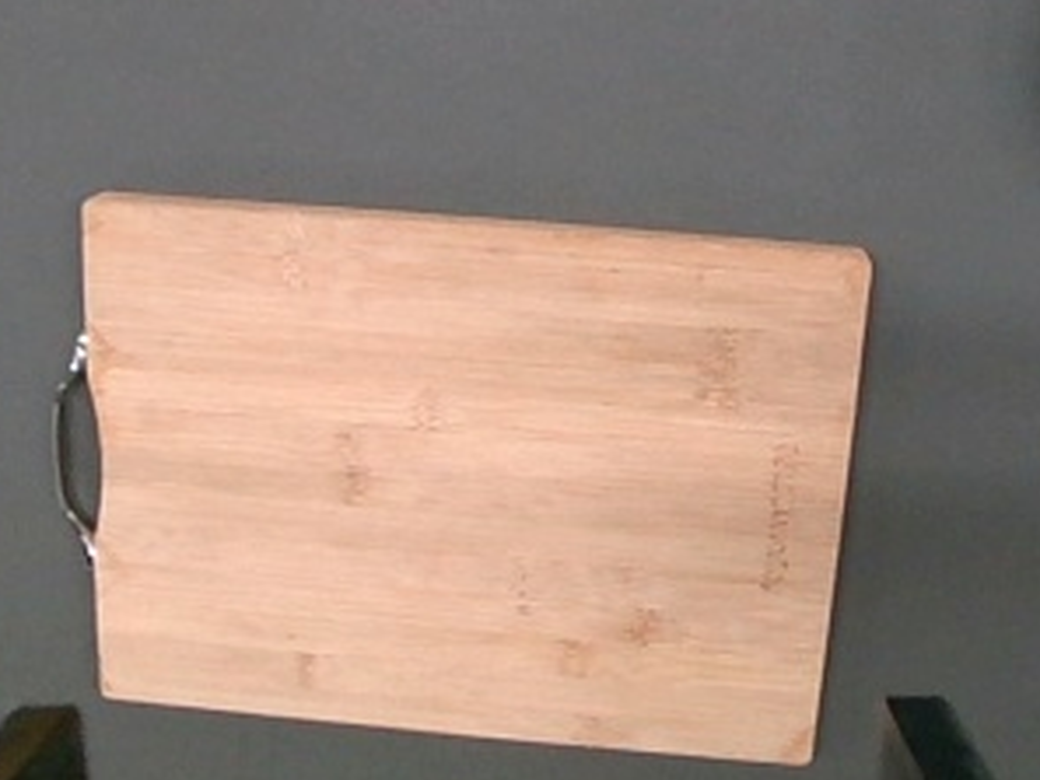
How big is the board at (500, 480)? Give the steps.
True size ≈ 32.3 cm
Opposite edges: (102, 449), (842, 507)
Size in the image = √((842 - 102)² + (507 - 449)²) = 742 px
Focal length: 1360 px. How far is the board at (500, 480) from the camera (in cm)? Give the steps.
Distance from the camera = focal length · true size / size in the image = 1360 · 32.3 / 742 = 59.2 cm
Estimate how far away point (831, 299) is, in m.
0.556
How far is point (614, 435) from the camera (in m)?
0.576
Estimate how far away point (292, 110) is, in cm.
56.5
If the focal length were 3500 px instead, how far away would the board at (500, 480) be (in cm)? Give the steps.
Distance from the camera = focal length · true size / size in the image = 3500 · 32.3 / 742 = 152.4 cm
